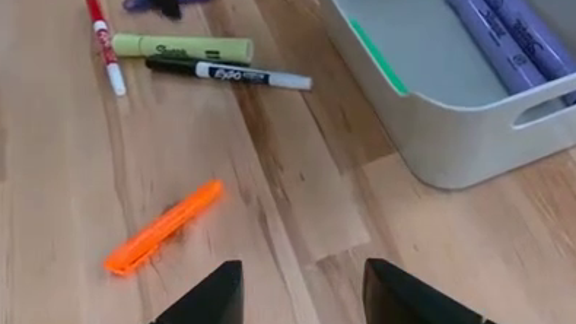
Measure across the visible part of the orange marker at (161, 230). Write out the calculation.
Physical size ≈ 8.6 cm
Endpoints: (109, 270), (222, 185)
Size in the image = √((222 - 109)² + (270 - 185)²) = 141 px
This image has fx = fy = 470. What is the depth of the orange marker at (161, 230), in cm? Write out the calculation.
Distance = focal length · physical size / size in the image = 470 · 8.6 / 141 = 28.7 cm
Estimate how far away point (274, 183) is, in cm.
30.1
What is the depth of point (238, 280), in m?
0.094
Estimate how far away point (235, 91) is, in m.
0.350
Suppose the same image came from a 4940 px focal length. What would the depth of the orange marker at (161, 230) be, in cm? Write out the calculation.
Distance = focal length · physical size / size in the image = 4940 · 8.6 / 141 = 301.3 cm
